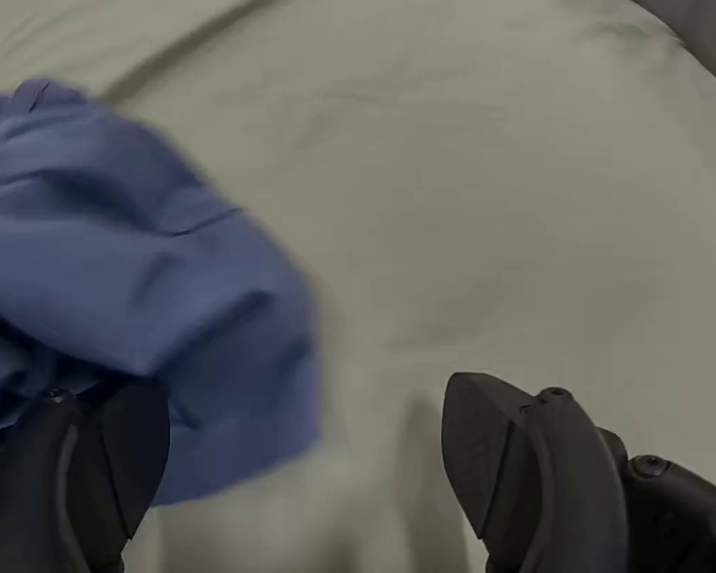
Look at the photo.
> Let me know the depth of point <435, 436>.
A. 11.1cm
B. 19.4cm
A
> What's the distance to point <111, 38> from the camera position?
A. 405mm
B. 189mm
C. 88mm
B
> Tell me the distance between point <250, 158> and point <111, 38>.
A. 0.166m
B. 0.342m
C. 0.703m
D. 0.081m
A
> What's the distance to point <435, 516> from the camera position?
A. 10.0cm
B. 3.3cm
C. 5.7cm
A
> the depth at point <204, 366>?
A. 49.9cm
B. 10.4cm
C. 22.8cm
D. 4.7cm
B
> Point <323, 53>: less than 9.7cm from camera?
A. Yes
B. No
B
